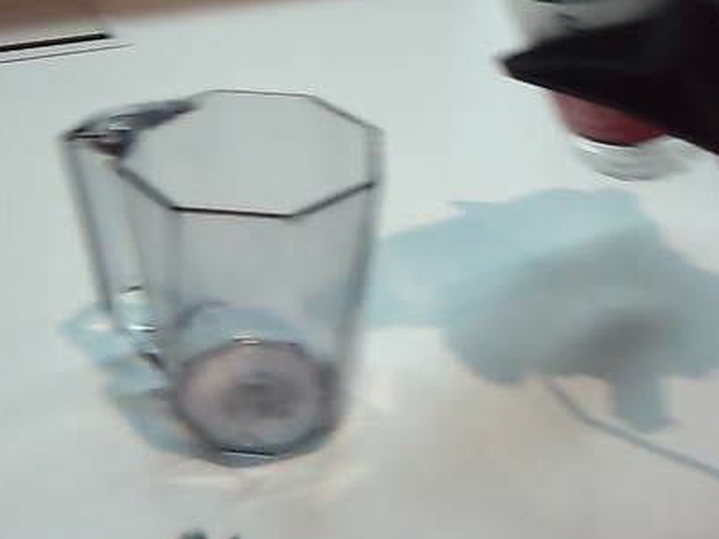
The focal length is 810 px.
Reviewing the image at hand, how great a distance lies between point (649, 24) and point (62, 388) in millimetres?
235

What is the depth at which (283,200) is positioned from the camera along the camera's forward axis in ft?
0.927

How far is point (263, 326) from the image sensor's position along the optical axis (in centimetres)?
23.8

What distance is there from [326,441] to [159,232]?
0.341 feet

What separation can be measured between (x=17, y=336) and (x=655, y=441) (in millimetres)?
241

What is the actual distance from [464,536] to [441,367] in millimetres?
75

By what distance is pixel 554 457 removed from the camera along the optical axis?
28.7 cm

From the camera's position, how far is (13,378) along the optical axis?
298 mm

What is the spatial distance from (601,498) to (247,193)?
15.5 centimetres

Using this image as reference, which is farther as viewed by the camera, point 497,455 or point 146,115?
point 497,455

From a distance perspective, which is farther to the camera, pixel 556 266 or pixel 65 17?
pixel 65 17

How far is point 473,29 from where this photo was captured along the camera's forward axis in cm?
61.5

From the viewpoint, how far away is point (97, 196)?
26.8 centimetres

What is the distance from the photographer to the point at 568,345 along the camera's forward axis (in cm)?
33.4

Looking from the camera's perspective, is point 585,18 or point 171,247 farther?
point 585,18

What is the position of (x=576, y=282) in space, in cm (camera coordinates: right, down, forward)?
(9.5, 0.6, 36.8)

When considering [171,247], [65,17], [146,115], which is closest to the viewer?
[171,247]

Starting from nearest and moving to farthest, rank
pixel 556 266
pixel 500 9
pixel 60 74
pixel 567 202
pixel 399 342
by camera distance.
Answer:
pixel 399 342, pixel 556 266, pixel 567 202, pixel 60 74, pixel 500 9

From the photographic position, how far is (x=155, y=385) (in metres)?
0.299

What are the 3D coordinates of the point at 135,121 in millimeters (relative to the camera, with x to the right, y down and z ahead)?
(-70, -47, 251)

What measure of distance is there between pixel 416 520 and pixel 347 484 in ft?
0.081

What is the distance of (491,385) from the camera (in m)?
0.312

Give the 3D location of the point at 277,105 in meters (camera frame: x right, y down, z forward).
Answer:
(-0.027, -0.055, 0.267)
